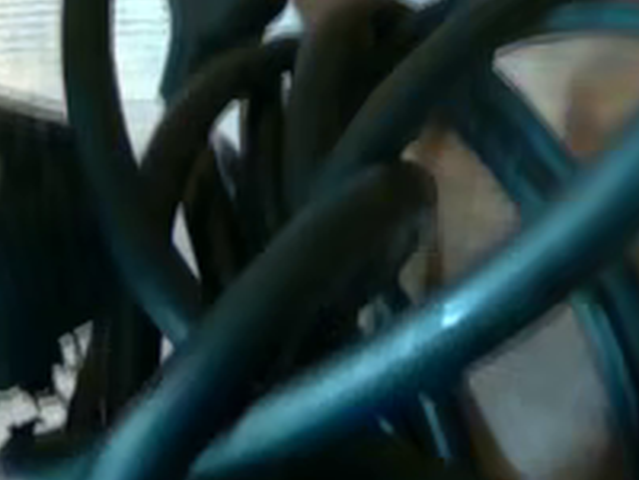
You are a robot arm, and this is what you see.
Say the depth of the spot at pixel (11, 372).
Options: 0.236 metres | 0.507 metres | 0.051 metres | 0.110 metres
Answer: 0.110 metres
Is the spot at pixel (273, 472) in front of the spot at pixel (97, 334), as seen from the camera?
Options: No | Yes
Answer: Yes
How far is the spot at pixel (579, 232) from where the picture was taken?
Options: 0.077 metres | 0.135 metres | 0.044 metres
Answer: 0.077 metres
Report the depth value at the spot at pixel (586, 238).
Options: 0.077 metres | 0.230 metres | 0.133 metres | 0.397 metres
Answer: 0.077 metres
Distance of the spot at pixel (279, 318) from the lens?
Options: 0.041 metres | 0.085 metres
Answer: 0.085 metres
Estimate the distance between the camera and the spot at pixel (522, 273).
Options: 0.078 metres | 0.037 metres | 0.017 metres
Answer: 0.078 metres
